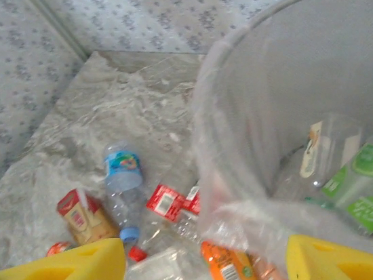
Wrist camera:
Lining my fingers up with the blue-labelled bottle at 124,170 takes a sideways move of 0.15 metres left.
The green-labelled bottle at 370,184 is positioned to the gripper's right.
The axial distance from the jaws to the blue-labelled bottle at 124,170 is 0.36 metres.
